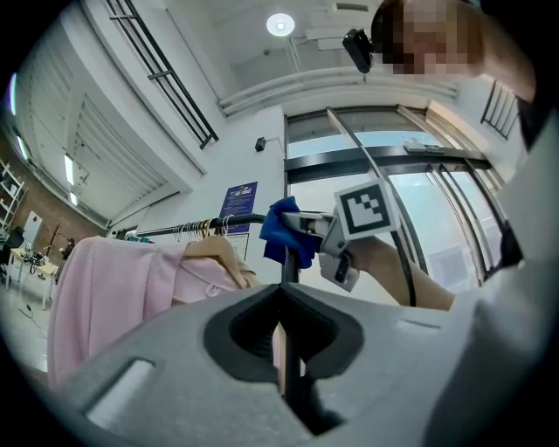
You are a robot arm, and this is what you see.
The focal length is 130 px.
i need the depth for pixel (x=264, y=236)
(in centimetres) 24.3
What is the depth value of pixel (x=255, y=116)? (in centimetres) 213.1
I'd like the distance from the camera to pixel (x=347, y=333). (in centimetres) 4.5
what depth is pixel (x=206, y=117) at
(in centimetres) 182.9
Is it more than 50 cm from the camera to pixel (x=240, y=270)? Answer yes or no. no
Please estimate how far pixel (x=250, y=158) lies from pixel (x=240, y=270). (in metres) 1.277
